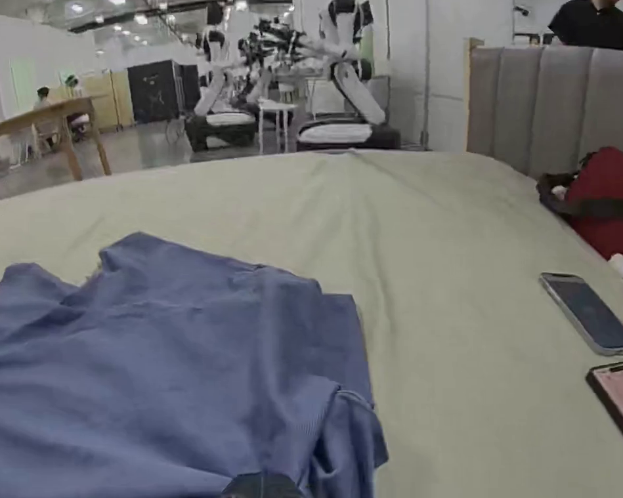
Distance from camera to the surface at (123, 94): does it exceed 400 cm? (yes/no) Yes.
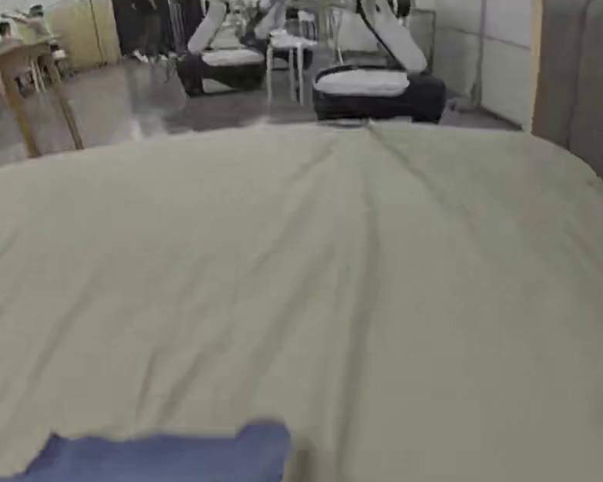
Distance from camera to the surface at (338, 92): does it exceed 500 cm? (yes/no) No.
